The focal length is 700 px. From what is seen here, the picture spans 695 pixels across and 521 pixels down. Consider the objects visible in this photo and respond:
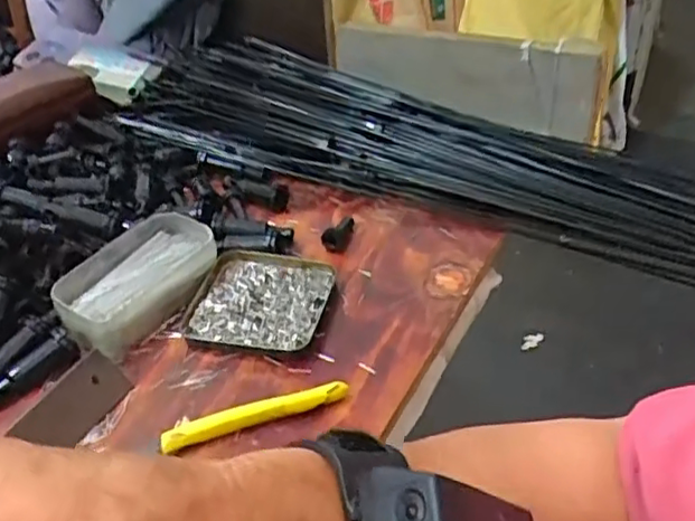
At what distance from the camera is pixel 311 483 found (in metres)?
0.226

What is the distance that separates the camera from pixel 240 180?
0.607m

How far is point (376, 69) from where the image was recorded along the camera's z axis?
648 mm

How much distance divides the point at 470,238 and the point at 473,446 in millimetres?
286

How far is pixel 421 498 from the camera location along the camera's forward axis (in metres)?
0.195

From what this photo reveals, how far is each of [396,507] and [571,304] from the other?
49.98 inches

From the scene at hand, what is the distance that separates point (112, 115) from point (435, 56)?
297 mm

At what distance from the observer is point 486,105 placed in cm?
63.9

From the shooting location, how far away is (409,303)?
51.5 centimetres

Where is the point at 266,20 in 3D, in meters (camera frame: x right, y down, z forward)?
(-0.081, -0.242, 0.706)

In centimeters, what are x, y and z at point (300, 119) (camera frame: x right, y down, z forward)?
(-4.2, -12.5, 62.1)

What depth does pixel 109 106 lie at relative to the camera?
645 mm

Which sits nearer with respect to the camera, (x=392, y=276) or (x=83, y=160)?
(x=392, y=276)

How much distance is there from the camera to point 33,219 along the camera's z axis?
526 mm

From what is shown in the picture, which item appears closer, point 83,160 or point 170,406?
point 170,406

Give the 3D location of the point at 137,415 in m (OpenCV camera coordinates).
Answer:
(-0.133, 0.098, 0.443)

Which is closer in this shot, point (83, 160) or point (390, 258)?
point (390, 258)

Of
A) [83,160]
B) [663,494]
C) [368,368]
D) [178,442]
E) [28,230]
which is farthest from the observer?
[83,160]

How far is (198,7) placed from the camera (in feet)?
2.344

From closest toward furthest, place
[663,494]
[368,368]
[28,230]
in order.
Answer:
[663,494], [368,368], [28,230]

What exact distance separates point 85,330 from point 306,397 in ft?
0.517

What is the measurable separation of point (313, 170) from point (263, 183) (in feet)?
0.147

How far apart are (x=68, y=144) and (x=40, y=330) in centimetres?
20.8
